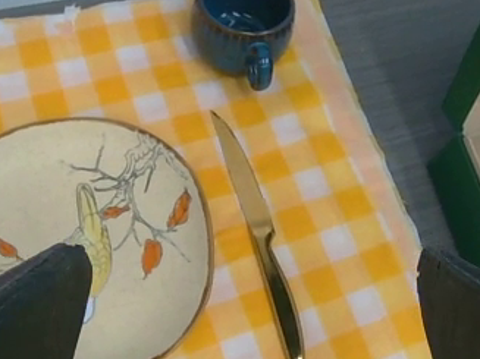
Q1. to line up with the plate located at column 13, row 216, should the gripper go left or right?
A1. left

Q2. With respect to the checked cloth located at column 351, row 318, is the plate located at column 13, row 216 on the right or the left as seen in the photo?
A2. left

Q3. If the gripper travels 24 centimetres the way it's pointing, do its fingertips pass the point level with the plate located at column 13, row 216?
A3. yep

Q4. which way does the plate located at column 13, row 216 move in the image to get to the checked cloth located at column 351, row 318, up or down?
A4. down

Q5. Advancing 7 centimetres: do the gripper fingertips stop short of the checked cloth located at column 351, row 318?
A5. yep

